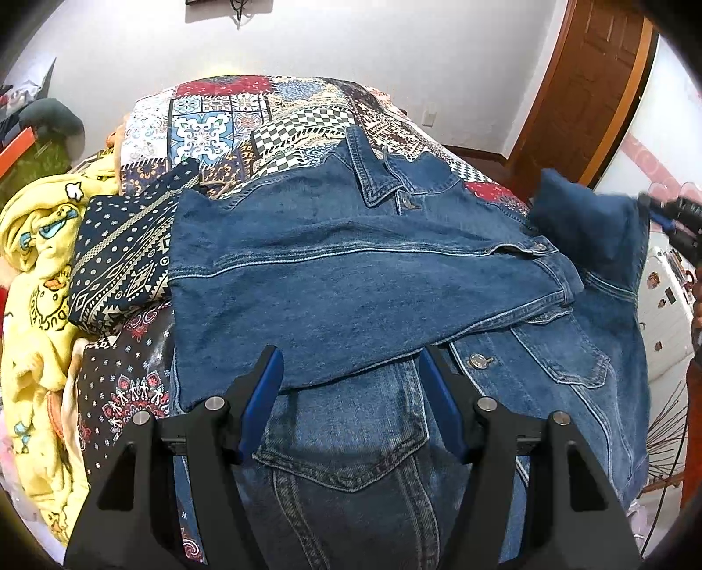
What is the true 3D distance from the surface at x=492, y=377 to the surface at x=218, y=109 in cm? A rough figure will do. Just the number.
62
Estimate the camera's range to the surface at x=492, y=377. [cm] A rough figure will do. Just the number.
17
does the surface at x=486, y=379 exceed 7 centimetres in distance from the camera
Yes
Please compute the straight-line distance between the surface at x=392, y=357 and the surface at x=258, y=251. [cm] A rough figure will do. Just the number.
14
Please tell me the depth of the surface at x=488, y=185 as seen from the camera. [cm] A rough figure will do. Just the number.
44
